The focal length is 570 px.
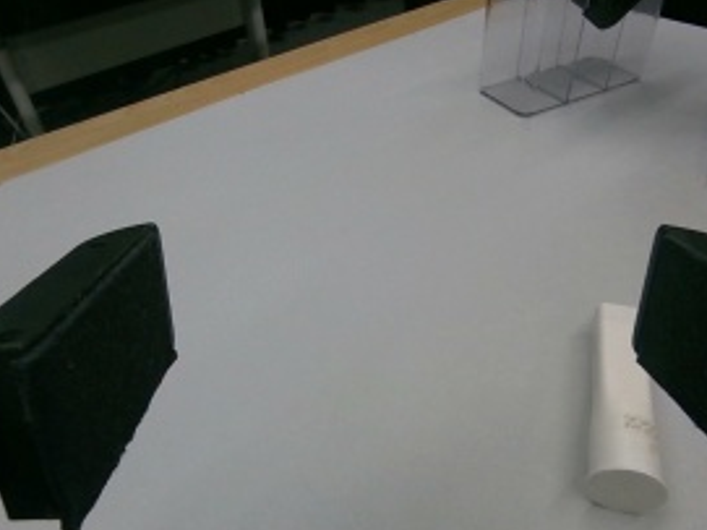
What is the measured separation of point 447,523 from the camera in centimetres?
20.4

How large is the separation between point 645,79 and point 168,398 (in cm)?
44.7

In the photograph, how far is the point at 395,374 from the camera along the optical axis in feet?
0.85

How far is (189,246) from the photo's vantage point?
341mm

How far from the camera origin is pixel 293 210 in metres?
0.36

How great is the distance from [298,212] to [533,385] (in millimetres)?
181

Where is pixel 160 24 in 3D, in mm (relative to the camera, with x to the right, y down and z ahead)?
(-591, -735, 1756)

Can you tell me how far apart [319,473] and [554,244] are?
185mm

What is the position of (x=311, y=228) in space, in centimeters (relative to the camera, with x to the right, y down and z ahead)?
(-2.5, -2.2, 34.6)

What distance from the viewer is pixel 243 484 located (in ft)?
0.73

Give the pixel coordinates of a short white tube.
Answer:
[627, 419]

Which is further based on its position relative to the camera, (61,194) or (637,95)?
(637,95)

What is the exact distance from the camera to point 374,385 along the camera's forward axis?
25.5 centimetres

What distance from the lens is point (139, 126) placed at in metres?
0.50

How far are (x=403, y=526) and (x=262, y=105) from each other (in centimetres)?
37.0

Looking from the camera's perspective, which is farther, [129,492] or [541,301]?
[541,301]

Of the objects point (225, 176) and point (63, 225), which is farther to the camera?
point (225, 176)

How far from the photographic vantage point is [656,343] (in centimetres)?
9.2
